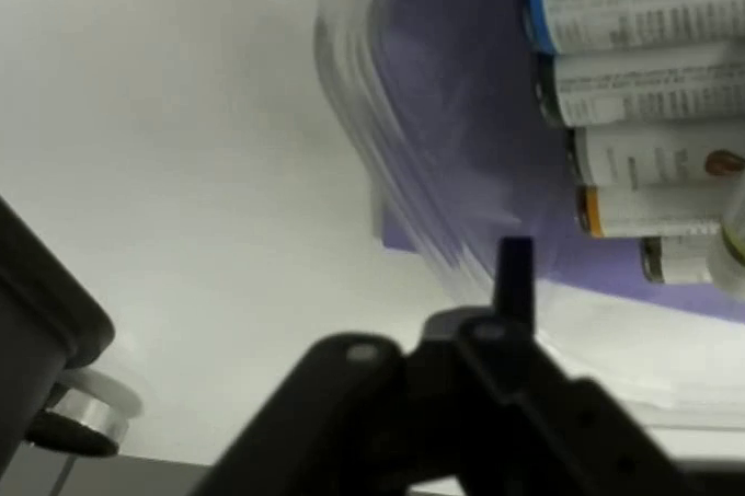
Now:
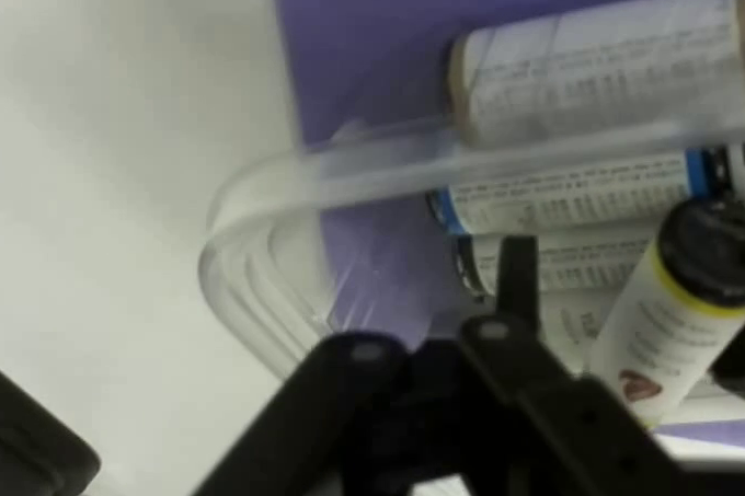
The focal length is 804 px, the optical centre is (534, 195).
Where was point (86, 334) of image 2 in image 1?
[120, 184]
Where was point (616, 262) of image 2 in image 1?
[700, 87]
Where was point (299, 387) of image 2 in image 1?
on the gripper
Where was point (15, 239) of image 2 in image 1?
[62, 68]
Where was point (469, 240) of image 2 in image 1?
[552, 60]
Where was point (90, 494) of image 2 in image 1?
[102, 368]
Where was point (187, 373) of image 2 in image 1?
[219, 232]
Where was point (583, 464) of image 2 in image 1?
on the gripper
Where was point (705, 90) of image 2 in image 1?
out of view
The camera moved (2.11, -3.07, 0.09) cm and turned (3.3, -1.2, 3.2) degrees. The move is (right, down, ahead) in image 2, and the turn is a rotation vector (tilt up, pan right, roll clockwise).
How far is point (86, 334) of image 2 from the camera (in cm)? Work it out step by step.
Match in image 1: (120, 184)
Lens distortion: small
With the camera's turn undone = (120, 184) rotated by (-3.3, 1.2, -3.2) degrees = (142, 253)
Parallax in y = 253 − 334 = -81 px
Pixels from centre = 253 − 195 = 58 px
Depth = (focal length × move down − pixels from centre × move ahead) / parallax = (804 × (-3.07) − 58 × 0.09) / (-81) = (-2468.28 − 5.22) / (-81) = -2473.5 / (-81) = 30.5 cm
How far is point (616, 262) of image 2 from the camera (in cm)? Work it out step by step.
Match in image 1: (700, 87)
Lens distortion: small
With the camera's turn undone = (700, 87) rotated by (-3.3, 1.2, -3.2) degrees = (712, 124)
Parallax in y = 124 − 262 = -138 px
Pixels from centre = 124 − 195 = -71 px
Depth = (focal length × move down − pixels from centre × move ahead) / parallax = (804 × (-3.07) − (-71) × 0.09) / (-138) = (-2468.28 − (-6.39)) / (-138) = -2461.89 / (-138) = 17.8 cm
